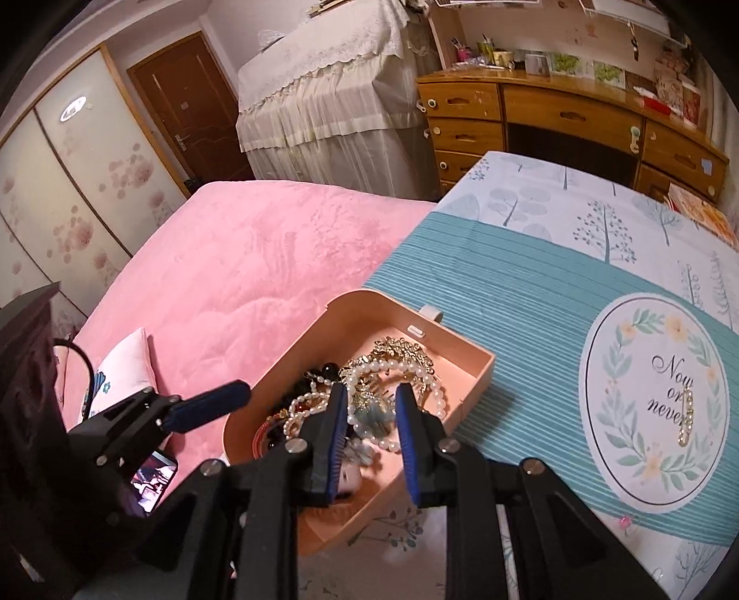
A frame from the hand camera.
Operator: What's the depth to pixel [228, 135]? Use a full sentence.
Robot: From the viewpoint of this photo, pixel [228, 135] is 2302 millimeters away.
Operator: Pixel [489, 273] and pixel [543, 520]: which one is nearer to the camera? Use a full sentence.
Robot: Pixel [489, 273] and pixel [543, 520] differ in depth, and the closer of them is pixel [543, 520].
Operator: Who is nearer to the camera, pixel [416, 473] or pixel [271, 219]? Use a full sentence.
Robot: Between pixel [271, 219] and pixel [416, 473], the nearer to the camera turns out to be pixel [416, 473].
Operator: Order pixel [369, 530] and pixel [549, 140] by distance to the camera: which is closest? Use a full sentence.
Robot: Checking pixel [369, 530] against pixel [549, 140], the one with less depth is pixel [369, 530].
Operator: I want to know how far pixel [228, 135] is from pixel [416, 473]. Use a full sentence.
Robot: From pixel [228, 135] to pixel [416, 473] it is 3379 millimeters.
